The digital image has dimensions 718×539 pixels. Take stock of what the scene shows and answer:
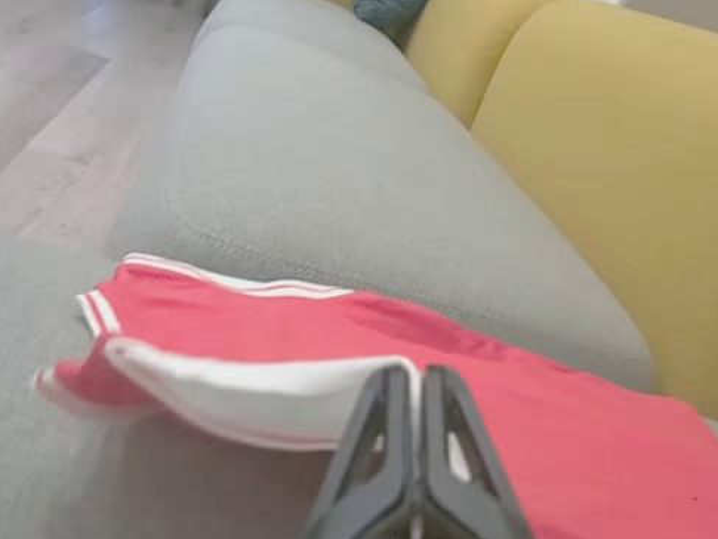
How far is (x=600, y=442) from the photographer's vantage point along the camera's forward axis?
33.5cm

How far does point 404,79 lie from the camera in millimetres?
1751

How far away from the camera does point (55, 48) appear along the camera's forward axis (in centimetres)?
219.3

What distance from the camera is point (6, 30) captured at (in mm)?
2157

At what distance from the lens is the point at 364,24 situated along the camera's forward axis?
2.40 metres

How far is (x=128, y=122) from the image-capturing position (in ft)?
6.04

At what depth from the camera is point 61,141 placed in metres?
1.57

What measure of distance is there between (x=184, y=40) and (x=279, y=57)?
6.078 feet

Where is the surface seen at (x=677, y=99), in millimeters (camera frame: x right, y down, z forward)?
(422, -225, 945)

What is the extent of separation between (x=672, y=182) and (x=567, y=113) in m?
0.38

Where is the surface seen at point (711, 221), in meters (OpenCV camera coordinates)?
(0.401, -0.055, 0.799)

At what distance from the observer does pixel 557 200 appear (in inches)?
46.04

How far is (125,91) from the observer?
2.06m

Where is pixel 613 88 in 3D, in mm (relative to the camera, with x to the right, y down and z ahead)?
(395, -280, 1114)

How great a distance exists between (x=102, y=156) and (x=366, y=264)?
1105mm

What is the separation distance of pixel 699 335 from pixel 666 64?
0.45 m

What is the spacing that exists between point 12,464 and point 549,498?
201 mm
